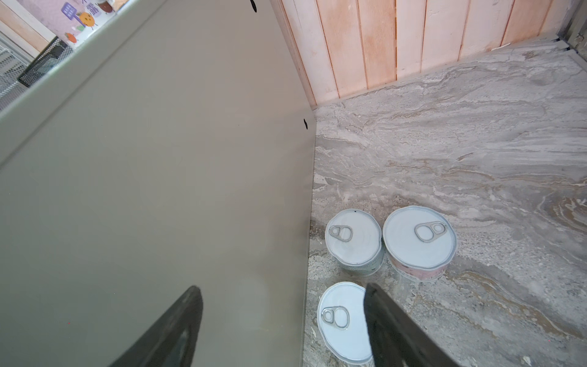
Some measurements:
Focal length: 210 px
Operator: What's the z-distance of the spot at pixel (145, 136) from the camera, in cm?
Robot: Depth: 12.7 centimetres.
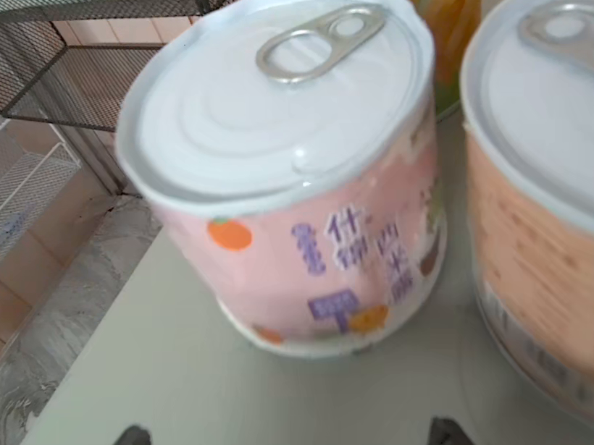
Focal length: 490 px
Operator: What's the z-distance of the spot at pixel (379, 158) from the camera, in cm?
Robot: Depth: 9.0 centimetres.
